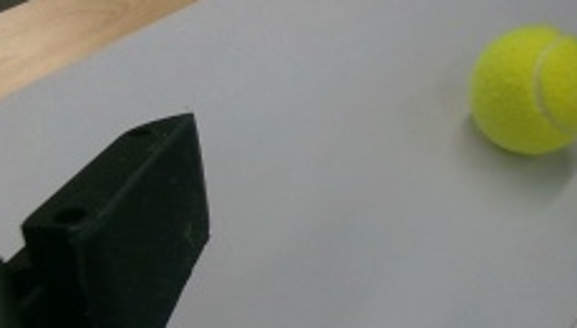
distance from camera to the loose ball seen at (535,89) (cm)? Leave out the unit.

24.8

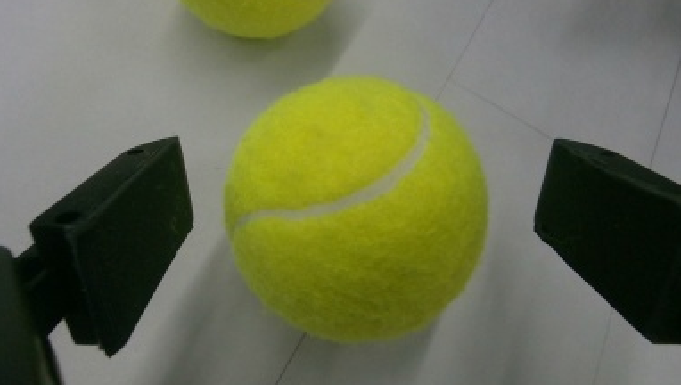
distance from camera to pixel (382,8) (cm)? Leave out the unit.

17.2

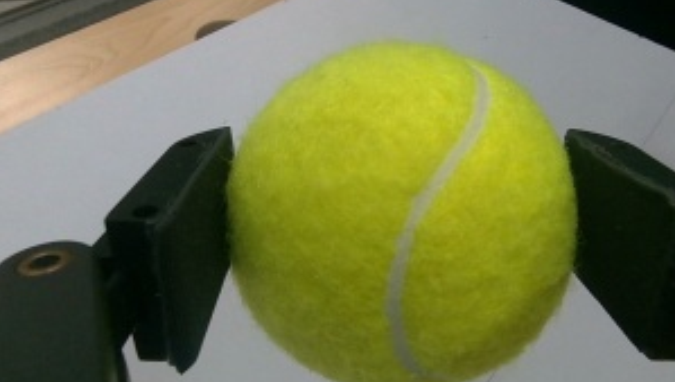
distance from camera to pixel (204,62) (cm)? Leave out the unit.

36.1

